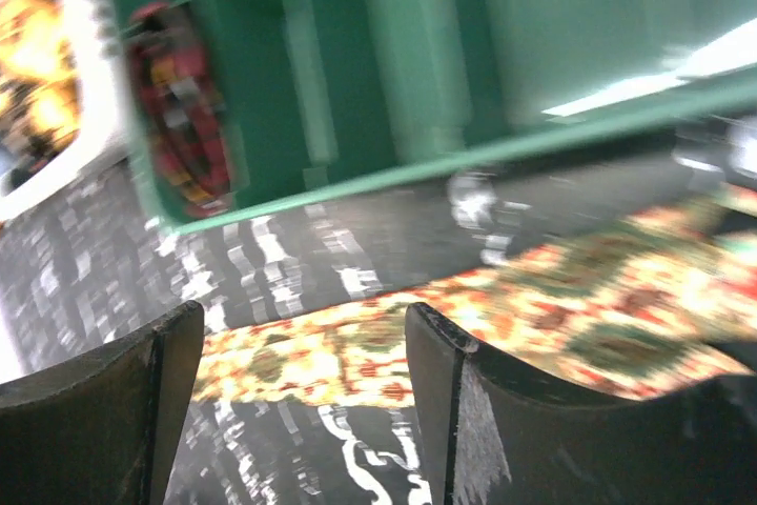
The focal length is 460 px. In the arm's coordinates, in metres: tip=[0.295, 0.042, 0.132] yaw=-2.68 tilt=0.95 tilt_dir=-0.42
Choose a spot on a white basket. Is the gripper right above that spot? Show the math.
White basket: pixel (97, 149)
Spot straight below the gripper: (458, 258)
Gap right in the picture ≈ -0.177 m
Gap up in the picture ≈ 0.058 m
Picture right, in the arm's axes = (cos(yaw), sin(yaw)) = (cos(-2.68), sin(-2.68)) = (-0.895, -0.445)
Picture up, in the arm's axes = (-sin(yaw), cos(yaw)) = (0.445, -0.895)
Move = gap right × picture right + gap up × picture up = -0.177 × (-0.895, -0.445) + 0.058 × (0.445, -0.895) = (0.184, 0.027) m
Target = tip + move = (0.295, 0.042) + (0.184, 0.027) = (0.479, 0.069) m
Length of the move = √(0.184² + 0.027²) = 0.186 m
Lined up (within 0.02 m)? 0.186 ≥ 0.02, so no
